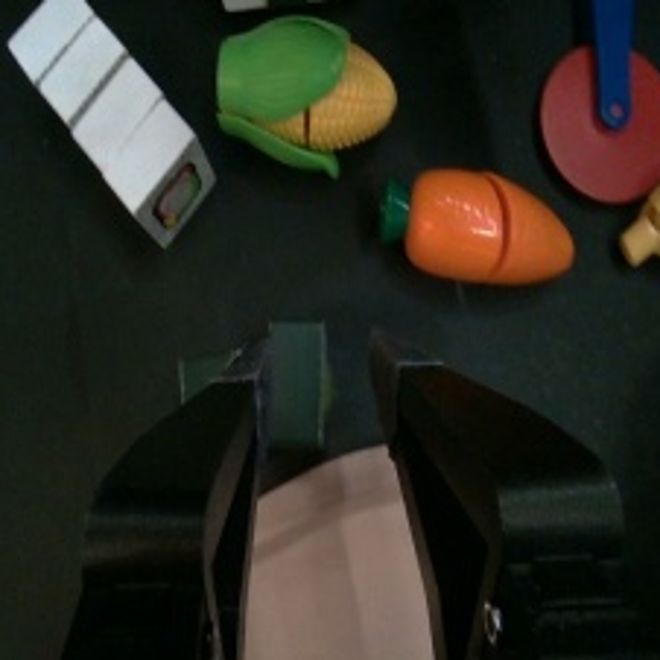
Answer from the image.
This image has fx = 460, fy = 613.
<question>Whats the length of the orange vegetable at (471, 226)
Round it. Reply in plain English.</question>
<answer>My estimate is 8 cm.</answer>
